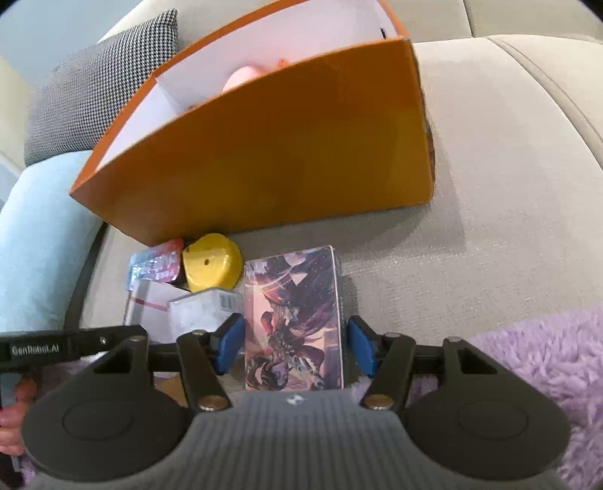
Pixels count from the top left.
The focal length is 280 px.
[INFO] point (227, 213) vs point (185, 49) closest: point (227, 213)
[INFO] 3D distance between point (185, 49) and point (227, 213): 9 inches
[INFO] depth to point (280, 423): 2 inches
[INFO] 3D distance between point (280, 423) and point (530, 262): 7 inches
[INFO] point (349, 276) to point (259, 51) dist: 10 inches
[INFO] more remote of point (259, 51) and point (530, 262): point (259, 51)
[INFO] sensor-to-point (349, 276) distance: 7 inches
